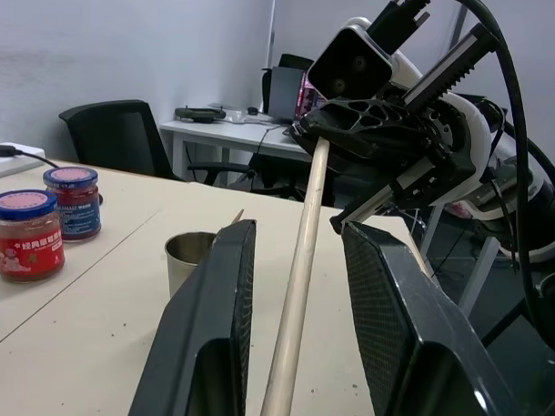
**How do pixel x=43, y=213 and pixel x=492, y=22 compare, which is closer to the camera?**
pixel x=492, y=22

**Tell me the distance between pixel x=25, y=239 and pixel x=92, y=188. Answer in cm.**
12.3 centimetres

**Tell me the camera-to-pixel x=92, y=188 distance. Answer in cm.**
46.6 centimetres

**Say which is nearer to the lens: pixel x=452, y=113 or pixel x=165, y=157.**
pixel x=452, y=113

